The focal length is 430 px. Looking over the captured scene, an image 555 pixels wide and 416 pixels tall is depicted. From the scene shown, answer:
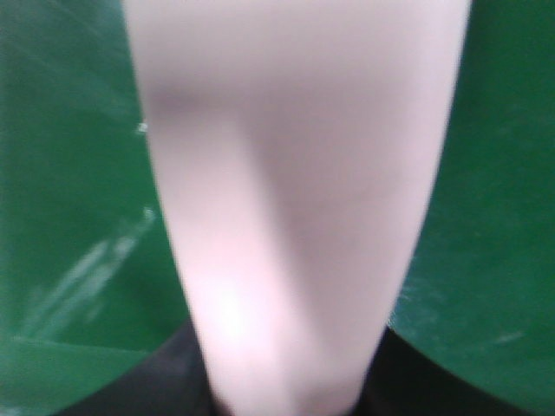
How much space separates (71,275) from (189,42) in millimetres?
112

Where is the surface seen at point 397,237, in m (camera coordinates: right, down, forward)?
(0.030, 0.010, 0.108)

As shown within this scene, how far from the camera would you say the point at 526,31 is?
11.4 cm

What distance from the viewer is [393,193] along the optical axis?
0.091m

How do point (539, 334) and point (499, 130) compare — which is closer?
point (499, 130)

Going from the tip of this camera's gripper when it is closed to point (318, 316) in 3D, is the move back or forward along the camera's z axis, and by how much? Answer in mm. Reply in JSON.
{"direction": "back", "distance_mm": 27}

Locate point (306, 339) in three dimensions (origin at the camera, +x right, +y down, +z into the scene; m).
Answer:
(0.006, 0.028, 0.085)

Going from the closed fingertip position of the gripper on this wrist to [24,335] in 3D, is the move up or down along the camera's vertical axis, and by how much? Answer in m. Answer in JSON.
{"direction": "down", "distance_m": 0.023}

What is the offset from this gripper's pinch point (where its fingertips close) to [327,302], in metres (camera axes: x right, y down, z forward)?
(0.017, 0.006, 0.025)

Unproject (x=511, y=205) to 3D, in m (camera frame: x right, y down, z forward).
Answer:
(0.073, 0.003, 0.136)

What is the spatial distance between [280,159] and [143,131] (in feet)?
0.233

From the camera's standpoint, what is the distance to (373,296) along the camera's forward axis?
83 mm

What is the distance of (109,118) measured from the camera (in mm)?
128

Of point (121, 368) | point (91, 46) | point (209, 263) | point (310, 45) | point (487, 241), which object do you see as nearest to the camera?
point (310, 45)

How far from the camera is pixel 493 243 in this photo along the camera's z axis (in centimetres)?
14.2

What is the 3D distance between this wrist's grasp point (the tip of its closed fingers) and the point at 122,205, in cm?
6.0

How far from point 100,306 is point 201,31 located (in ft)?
0.407

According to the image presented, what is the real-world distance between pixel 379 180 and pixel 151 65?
2.53 inches

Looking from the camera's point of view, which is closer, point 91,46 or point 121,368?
point 91,46

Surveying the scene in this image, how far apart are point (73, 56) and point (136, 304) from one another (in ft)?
0.285

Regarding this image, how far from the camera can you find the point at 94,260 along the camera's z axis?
0.150 m

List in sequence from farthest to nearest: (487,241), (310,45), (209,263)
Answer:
1. (487,241)
2. (209,263)
3. (310,45)

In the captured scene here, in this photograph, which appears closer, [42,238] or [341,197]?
[341,197]

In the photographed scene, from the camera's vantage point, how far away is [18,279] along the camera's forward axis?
0.506ft

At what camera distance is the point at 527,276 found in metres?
0.147

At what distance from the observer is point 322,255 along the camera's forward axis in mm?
77

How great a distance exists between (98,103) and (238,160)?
0.231ft
